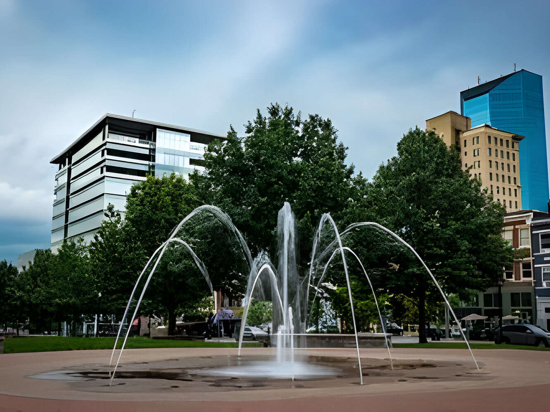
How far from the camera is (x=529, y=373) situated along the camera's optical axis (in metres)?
15.6

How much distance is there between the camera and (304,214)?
3763 cm

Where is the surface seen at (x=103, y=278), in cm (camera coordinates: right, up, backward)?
(-1457, -618, -4729)

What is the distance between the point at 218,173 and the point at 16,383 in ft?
89.5

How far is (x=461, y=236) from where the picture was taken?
123 ft

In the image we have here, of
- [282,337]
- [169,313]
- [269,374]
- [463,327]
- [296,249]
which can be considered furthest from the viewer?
[463,327]

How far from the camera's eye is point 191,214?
76.2 ft

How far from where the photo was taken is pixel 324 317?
4657 centimetres

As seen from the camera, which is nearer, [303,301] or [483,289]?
[303,301]

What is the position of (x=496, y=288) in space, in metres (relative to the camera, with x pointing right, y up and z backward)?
(29.49, -11.01, -73.31)

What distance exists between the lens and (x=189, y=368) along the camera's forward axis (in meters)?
17.4

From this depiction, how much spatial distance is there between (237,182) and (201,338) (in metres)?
14.8

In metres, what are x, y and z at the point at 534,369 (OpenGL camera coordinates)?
(8.06, -5.09, -17.11)

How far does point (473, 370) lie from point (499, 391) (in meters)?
5.91

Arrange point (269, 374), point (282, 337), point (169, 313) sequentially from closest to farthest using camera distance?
point (269, 374), point (282, 337), point (169, 313)

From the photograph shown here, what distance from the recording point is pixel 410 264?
1389 inches

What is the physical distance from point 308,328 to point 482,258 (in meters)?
14.5

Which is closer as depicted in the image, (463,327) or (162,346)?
(162,346)

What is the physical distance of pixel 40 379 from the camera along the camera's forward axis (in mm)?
13707

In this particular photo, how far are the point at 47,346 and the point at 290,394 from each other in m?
22.0

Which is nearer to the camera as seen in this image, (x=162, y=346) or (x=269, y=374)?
(x=269, y=374)

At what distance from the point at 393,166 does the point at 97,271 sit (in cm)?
2644

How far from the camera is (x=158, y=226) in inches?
1894
